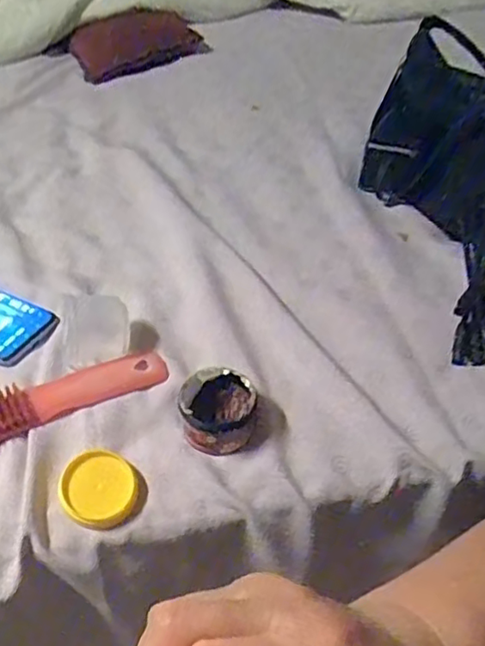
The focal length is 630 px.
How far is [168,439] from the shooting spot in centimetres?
46.6

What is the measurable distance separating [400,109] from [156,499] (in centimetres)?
51.4

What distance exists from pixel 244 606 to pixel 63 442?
27.5 centimetres

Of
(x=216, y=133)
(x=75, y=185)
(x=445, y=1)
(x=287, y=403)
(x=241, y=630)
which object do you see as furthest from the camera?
(x=445, y=1)

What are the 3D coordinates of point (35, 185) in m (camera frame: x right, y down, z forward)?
(-0.238, -0.151, 0.744)

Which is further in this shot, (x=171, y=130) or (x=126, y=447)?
(x=171, y=130)

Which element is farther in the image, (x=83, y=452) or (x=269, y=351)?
(x=269, y=351)

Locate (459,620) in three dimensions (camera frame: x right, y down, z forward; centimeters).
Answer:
(9.3, 12.7, 26.7)

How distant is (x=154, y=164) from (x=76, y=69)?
32.4 centimetres

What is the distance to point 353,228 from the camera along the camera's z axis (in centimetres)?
66.6

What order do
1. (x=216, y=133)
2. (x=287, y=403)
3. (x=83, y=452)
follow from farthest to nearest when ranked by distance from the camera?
(x=216, y=133) > (x=287, y=403) > (x=83, y=452)

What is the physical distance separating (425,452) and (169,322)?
0.228 metres

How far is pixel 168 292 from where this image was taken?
0.580 m

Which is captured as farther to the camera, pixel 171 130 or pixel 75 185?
pixel 171 130

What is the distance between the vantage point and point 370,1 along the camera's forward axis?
1.073m

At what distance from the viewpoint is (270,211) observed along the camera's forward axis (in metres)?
0.678

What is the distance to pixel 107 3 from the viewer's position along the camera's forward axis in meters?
1.055

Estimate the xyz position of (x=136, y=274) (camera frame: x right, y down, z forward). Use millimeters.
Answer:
(-101, -41, 605)

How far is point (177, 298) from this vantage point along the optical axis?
571 mm

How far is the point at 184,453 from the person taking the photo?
1.501ft

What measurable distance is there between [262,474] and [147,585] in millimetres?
123

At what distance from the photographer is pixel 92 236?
0.650 m

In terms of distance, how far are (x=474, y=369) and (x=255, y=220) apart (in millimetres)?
250
